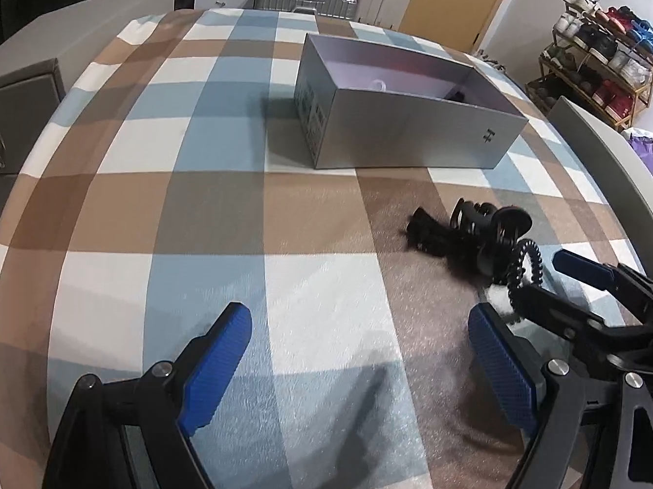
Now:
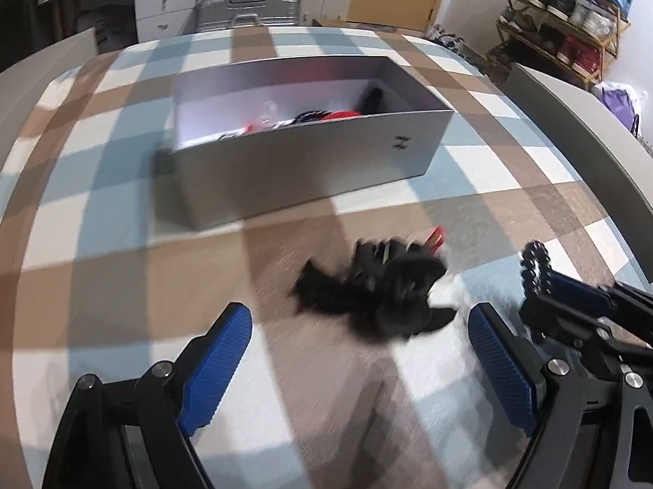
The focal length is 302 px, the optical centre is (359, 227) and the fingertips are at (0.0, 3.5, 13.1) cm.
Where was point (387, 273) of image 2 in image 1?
[491, 222]
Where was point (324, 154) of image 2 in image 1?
[430, 130]
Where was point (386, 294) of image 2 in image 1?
[487, 239]
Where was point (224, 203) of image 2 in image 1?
[343, 150]
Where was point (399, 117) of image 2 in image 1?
[492, 114]
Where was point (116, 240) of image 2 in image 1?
[224, 162]
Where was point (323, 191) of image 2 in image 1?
[422, 161]
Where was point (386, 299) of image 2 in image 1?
[486, 244]
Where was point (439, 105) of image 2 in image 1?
[517, 113]
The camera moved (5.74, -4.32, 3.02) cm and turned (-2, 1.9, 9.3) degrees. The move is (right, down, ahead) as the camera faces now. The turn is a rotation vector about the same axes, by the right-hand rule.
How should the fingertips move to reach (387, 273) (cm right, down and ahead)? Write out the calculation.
In image 1: (491, 222)
Lens distortion: too large to triangulate
Estimated depth ≈ 13.7 cm
Right of the camera = (x - centre x) × depth / focal length = (387 - 359) × 13.7 / 302 = 1.3 cm
Down from the camera = (y - centre y) × depth / focal length = (273 - 227) × 13.7 / 302 = 2.1 cm
From the fingertips = (right, down, depth) - fingertips = (1.3, 2.1, 13.7) - (0.0, 3.5, 13.1) = (1.3, -1.4, 0.6) cm
Between the fingers? maybe
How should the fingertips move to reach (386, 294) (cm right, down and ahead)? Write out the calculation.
In image 1: (487, 239)
Lens distortion: too large to triangulate
Estimated depth ≈ 14.0 cm
Right of the camera = (x - centre x) × depth / focal length = (386 - 359) × 14.0 / 302 = 1.3 cm
Down from the camera = (y - centre y) × depth / focal length = (294 - 227) × 14.0 / 302 = 3.1 cm
From the fingertips = (right, down, depth) - fingertips = (1.3, 3.1, 14.0) - (0.0, 3.5, 13.1) = (1.3, -0.4, 0.9) cm
Between the fingers? maybe
